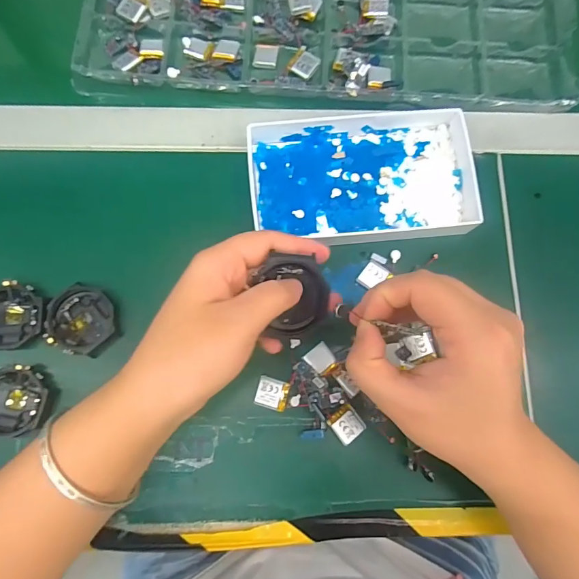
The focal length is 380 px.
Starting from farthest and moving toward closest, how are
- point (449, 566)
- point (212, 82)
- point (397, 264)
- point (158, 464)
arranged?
point (449, 566) → point (212, 82) → point (397, 264) → point (158, 464)

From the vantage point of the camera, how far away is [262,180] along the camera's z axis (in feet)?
1.050

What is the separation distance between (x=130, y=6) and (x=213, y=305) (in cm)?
32.5

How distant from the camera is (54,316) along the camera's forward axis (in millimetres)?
286

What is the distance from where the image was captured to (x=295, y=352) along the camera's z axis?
292 millimetres

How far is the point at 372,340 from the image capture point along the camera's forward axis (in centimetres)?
19.9

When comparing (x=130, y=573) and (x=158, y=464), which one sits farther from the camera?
(x=130, y=573)

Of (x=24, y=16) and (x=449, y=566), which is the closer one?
(x=449, y=566)

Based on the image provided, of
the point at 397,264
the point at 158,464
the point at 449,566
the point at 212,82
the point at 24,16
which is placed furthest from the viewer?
the point at 24,16

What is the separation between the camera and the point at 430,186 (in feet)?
1.041

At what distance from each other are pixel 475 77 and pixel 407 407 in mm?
322

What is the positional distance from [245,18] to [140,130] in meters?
0.145

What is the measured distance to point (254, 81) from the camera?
13.34 inches

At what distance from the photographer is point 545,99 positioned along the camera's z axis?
0.347 m

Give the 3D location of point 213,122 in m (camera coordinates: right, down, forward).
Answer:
(-0.067, -0.145, 0.336)

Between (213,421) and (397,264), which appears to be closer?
(213,421)

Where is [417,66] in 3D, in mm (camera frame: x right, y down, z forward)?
(116, -203, 355)

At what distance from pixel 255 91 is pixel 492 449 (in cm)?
32.5

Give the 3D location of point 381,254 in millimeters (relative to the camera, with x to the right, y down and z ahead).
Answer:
(74, -28, 311)

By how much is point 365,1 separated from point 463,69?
0.364 ft

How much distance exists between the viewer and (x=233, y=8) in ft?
1.181

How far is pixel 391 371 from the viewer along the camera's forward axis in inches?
7.63

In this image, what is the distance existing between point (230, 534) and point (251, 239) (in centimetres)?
20.6
